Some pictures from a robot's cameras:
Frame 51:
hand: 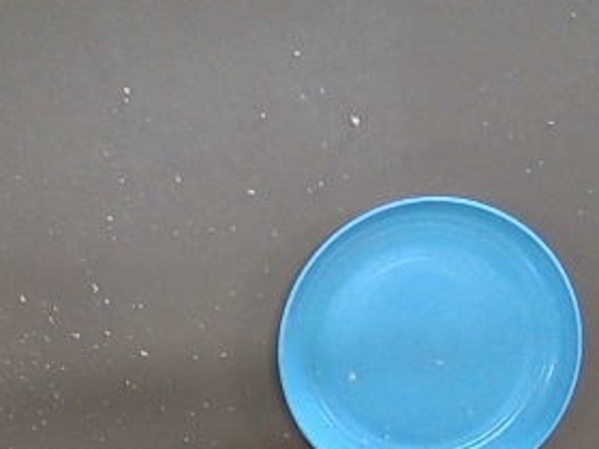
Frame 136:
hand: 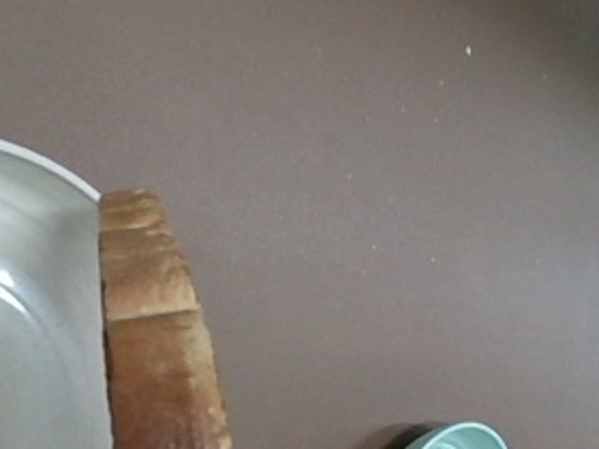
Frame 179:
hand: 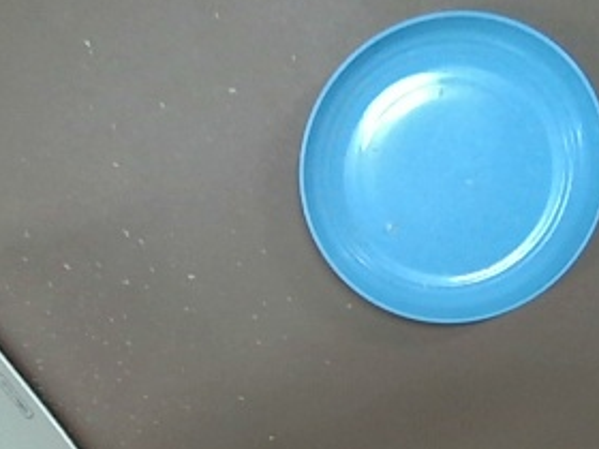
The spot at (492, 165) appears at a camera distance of 56.5 cm.
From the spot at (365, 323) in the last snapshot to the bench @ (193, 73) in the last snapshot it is 20.6 cm.
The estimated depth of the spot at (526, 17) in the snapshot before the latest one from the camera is 57.7 cm.
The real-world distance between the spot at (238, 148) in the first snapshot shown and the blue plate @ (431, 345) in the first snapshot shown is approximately 18.1 cm.
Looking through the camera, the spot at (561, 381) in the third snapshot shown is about 58.1 cm away.
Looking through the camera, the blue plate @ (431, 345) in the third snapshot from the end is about 55.4 cm away.
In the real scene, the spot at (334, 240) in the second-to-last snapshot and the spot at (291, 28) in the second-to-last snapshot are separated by 10.4 cm, point to point.
